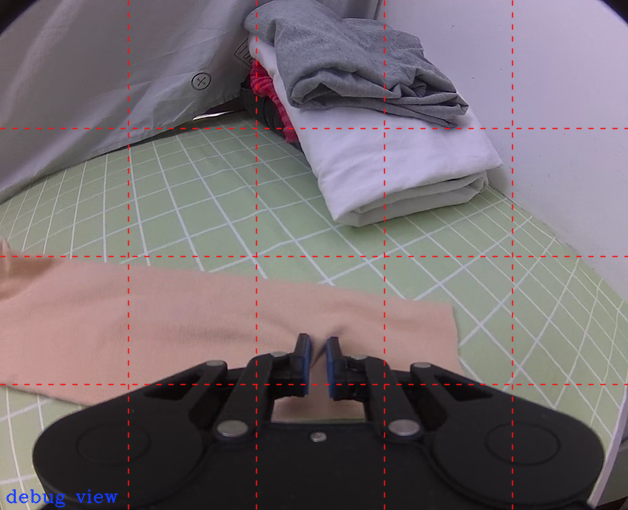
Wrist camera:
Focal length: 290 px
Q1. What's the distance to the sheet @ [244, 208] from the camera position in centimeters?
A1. Somewhere near 26.2 cm.

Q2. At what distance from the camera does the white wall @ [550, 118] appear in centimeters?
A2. The camera is 25.4 cm from the white wall @ [550, 118].

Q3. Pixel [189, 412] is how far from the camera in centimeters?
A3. Estimated at 5.8 cm.

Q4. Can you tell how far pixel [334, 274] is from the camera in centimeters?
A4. It's about 21.8 cm away.

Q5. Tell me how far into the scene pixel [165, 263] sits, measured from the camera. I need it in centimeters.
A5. Somewhere near 20.7 cm.

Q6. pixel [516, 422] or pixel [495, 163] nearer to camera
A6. That's pixel [516, 422].

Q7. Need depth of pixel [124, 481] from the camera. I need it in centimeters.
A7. 3.3 cm from the camera.

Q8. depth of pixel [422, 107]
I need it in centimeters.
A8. It's about 25.9 cm away.

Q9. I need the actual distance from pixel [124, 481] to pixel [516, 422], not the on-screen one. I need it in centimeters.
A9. Straight line: 8.2 cm.

